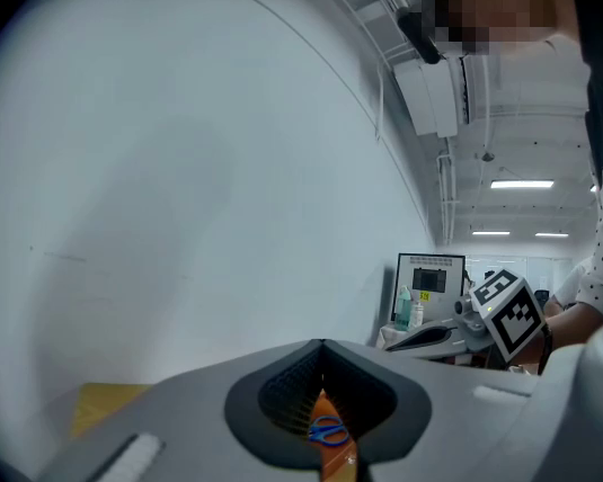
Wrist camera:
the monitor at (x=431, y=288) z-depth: 0.84m.
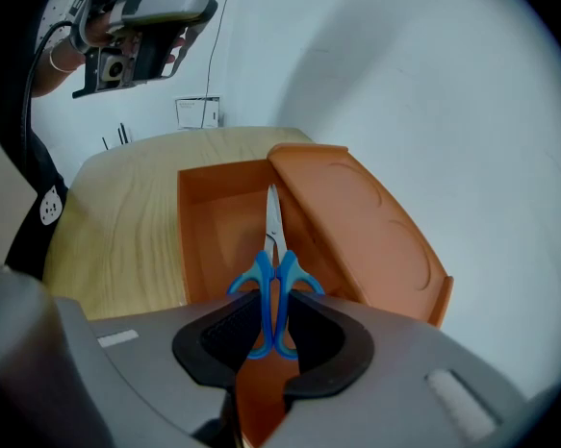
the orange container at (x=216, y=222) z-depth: 0.17m.
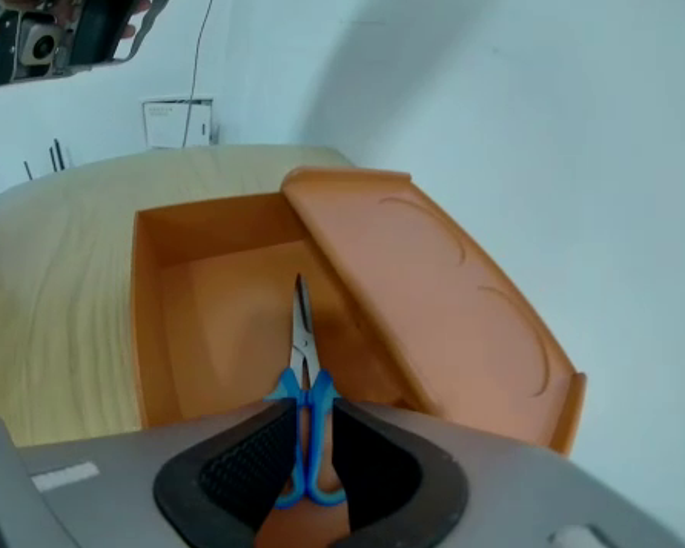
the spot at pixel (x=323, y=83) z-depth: 0.43m.
